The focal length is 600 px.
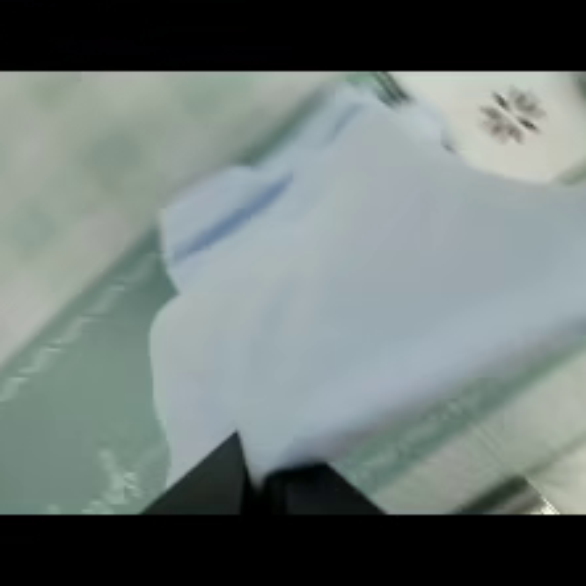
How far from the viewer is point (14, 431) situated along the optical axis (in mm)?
487

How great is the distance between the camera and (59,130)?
0.46 m

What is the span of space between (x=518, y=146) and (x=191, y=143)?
0.23 meters

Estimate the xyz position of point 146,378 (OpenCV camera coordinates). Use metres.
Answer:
(-0.115, 0.067, 0.467)

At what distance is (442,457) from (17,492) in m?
0.35

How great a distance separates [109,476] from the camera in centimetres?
48.3

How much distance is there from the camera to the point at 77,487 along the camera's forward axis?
0.49m

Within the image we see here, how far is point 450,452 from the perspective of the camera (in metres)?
0.45

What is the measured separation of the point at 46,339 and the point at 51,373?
2.8cm

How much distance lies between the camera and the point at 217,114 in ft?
1.47

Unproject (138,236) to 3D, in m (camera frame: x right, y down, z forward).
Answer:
(-0.118, -0.044, 0.460)

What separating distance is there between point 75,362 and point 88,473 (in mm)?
94

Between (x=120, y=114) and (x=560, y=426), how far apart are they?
0.39 meters

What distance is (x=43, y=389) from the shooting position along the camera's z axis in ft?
1.57

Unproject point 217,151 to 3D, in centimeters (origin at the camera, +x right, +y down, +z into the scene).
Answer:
(-5.5, -10.4, 44.8)

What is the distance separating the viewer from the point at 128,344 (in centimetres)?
46.6

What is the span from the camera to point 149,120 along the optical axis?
45.4cm

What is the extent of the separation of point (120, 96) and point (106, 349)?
0.19m
